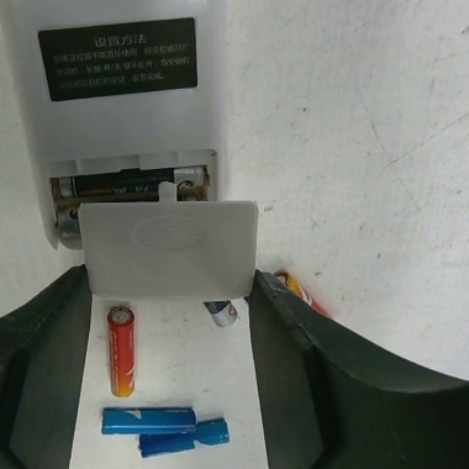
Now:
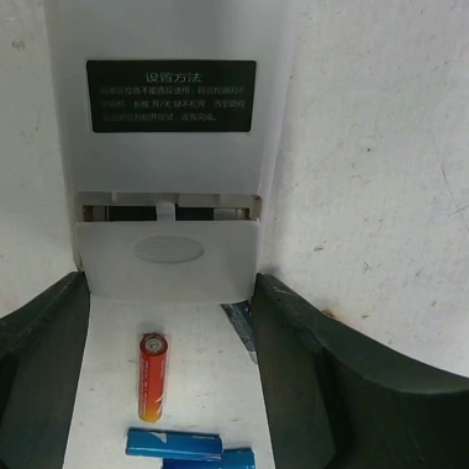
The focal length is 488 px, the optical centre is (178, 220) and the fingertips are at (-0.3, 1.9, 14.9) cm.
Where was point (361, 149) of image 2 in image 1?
[297, 109]
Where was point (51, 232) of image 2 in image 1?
[13, 209]
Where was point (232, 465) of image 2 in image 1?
[207, 436]
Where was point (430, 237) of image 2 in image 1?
[368, 191]
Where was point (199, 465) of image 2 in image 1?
[174, 439]
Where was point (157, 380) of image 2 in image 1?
[127, 352]
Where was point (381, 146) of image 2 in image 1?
[316, 105]
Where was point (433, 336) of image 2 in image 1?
[382, 288]
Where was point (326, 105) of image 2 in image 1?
[262, 68]
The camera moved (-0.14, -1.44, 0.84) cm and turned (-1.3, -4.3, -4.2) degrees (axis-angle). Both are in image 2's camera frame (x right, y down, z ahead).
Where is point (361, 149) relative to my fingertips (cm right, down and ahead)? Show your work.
In image 1: (297, 109)
Lens distortion: small
Corrected for the turn = (297, 109) rotated by (1.3, 4.3, 4.2) degrees = (346, 105)
Parallax in y = 105 - 149 = -44 px
Pixels from centre = 105 - 220 = -115 px
Depth = (focal length × move down - pixels from centre × move ahead) / parallax = (488 × (-1.44) - (-115) × 0.84) / (-44) = (-702.72 - (-96.6)) / (-44) = -606.12 / (-44) = 13.8 cm
Right of the camera = (x - centre x) × depth / focal length = (361 - 178) × 13.8 / 488 = 5.2 cm
Down from the camera = (y - centre y) × depth / focal length = (149 - 220) × 13.8 / 488 = -2.0 cm
From the fingertips = (right, down, depth) - fingertips = (5.2, -2.0, 13.8) - (-0.3, 1.9, 14.9) = (5.5, -3.9, -1.1) cm
Between the fingers? no
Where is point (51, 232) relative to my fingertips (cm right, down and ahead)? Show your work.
In image 1: (13, 209)
Lens distortion: small
Corrected for the turn = (13, 209) rotated by (1.3, 4.3, 4.2) degrees = (54, 188)
Parallax in y = 188 - 232 = -44 px
Pixels from centre = 188 - 220 = -32 px
Depth = (focal length × move down - pixels from centre × move ahead) / parallax = (488 × (-1.44) - (-32) × 0.84) / (-44) = (-702.72 - (-26.88)) / (-44) = -675.84 / (-44) = 15.4 cm
Right of the camera = (x - centre x) × depth / focal length = (51 - 178) × 15.4 / 488 = -4.0 cm
Down from the camera = (y - centre y) × depth / focal length = (232 - 220) × 15.4 / 488 = 0.4 cm
From the fingertips = (right, down, depth) - fingertips = (-4.0, 0.4, 15.4) - (-0.3, 1.9, 14.9) = (-3.7, -1.5, 0.5) cm
Between the fingers? maybe
